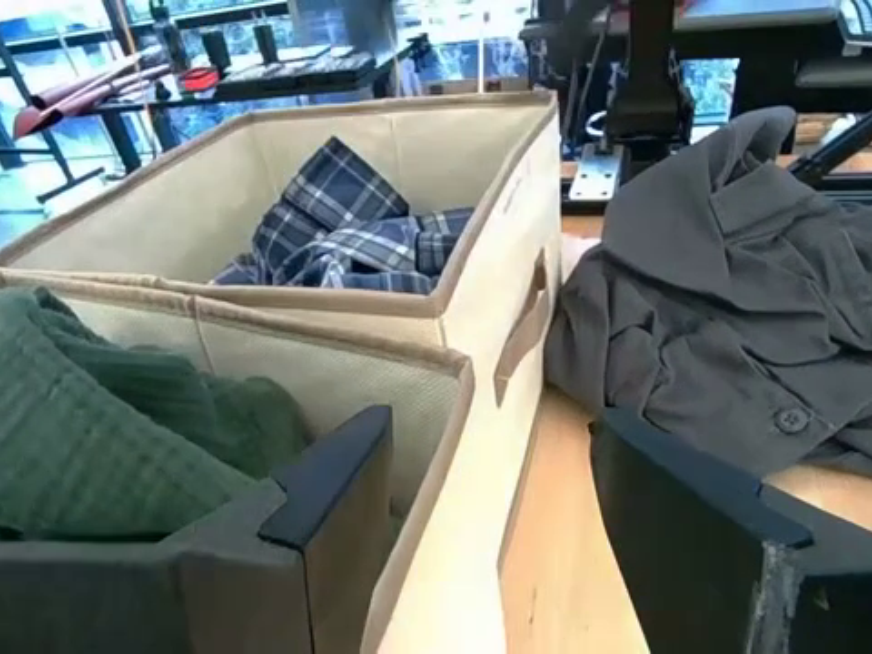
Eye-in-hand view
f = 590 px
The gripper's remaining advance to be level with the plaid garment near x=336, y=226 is 33 cm.
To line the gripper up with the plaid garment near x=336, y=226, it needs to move 7 cm to the left.
